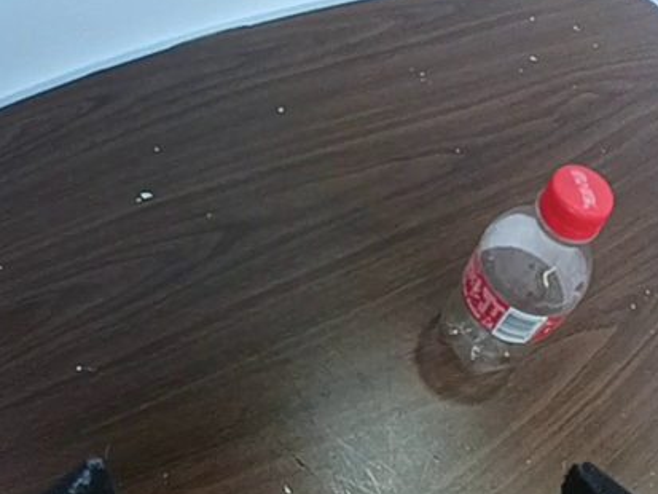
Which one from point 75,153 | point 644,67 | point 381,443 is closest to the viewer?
point 381,443

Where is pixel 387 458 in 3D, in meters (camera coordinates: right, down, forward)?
(0.035, 0.125, 0.300)

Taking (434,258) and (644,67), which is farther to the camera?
(644,67)

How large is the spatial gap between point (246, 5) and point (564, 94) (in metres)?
0.344

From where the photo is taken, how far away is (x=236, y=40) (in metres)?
0.502

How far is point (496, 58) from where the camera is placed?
0.513 metres

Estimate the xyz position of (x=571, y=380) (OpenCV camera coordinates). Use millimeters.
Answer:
(163, 91, 331)

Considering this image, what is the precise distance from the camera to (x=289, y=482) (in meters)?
0.290

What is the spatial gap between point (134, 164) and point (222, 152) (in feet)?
0.237

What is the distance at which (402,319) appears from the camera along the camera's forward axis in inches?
13.81

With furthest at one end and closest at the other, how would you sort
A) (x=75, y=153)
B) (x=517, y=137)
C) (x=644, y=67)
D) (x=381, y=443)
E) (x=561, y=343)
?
(x=644, y=67), (x=517, y=137), (x=75, y=153), (x=561, y=343), (x=381, y=443)

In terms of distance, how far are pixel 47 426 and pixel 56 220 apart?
0.524 feet

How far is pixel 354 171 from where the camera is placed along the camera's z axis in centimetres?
41.7

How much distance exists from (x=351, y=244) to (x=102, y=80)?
0.958 ft

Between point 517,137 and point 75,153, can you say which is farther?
point 517,137

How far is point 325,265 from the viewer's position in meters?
0.370

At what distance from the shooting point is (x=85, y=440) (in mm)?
292

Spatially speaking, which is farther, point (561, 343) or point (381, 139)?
point (381, 139)

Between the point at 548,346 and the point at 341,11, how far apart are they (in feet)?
1.318

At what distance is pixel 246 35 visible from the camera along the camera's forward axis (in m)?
0.509

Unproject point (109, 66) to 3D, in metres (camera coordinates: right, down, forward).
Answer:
(-0.217, -0.176, 0.477)

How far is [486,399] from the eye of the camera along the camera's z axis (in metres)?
0.322

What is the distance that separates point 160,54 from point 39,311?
28.0 centimetres
